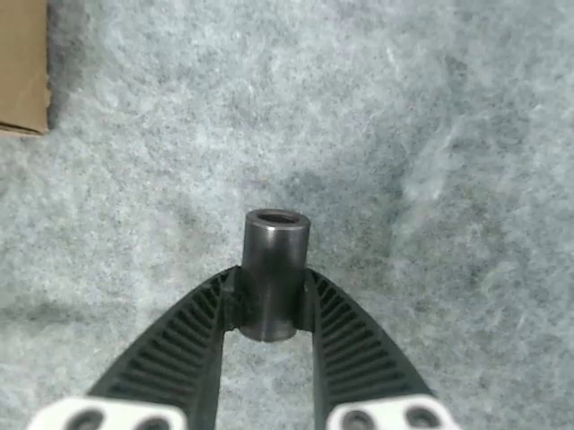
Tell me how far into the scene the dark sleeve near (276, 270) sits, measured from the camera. It's about 11.2 cm away.
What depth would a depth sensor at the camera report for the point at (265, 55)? 13.8 cm, roughly.
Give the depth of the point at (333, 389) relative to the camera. About 8.4 cm.
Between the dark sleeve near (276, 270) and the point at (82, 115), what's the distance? ~9.0 cm
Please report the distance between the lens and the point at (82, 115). Estimated at 14.1 cm.
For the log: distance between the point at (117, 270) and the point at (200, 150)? ~5.2 cm
